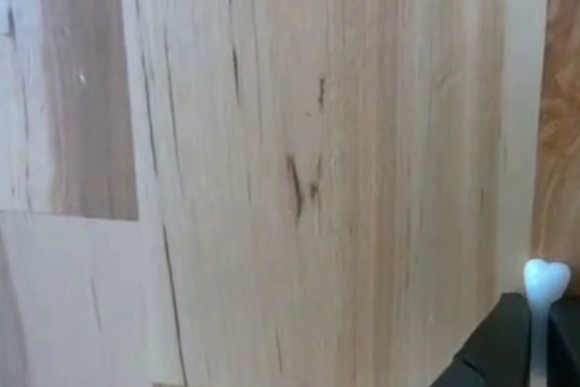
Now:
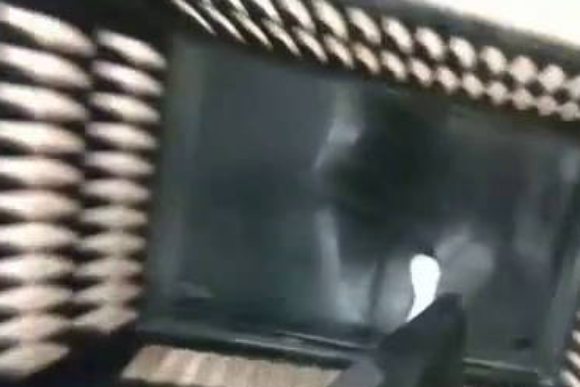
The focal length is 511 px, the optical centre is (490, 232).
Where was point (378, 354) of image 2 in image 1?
on the gripper
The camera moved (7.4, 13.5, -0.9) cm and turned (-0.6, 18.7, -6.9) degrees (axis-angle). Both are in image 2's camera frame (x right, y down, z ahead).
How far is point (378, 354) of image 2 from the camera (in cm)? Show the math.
In image 1: it moves with the camera, so can't triangulate
Estimated depth ≈ 7.5 cm
